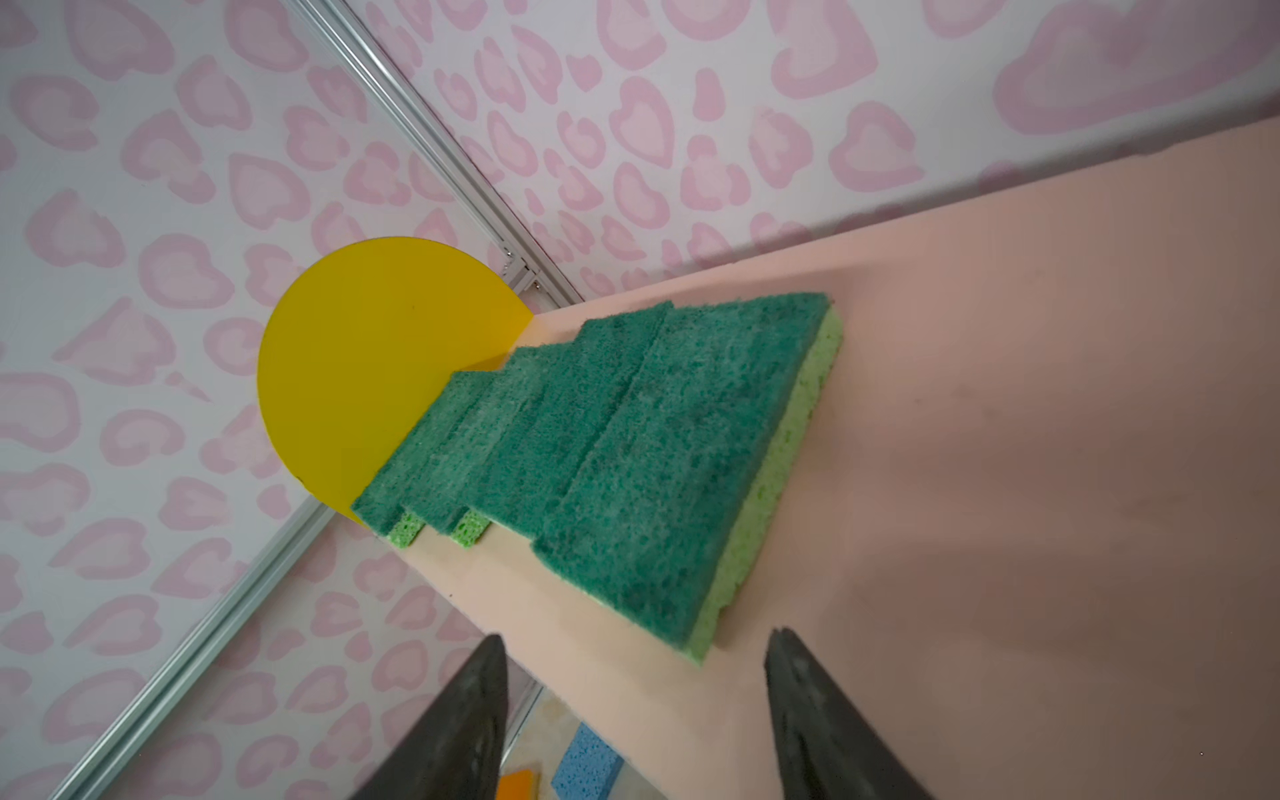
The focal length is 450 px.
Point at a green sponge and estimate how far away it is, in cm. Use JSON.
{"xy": [642, 521], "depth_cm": 13.5}
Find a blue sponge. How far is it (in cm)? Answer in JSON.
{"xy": [589, 765], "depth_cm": 54.0}
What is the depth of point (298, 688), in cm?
55.3
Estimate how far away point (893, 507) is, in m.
0.11
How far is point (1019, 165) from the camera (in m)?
0.28
